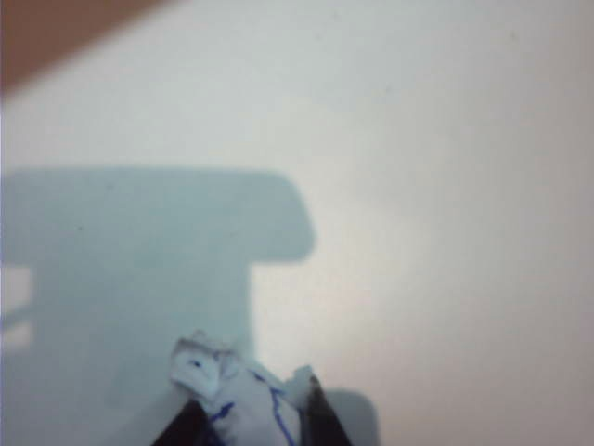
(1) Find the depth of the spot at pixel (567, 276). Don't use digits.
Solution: Twelve centimetres
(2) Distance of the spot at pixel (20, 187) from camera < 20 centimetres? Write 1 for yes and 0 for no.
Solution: 1
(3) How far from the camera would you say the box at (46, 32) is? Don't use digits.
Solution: Eleven centimetres
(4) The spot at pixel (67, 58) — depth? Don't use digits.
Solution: Eleven centimetres
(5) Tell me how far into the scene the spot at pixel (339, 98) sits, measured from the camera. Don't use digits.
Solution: Twelve centimetres
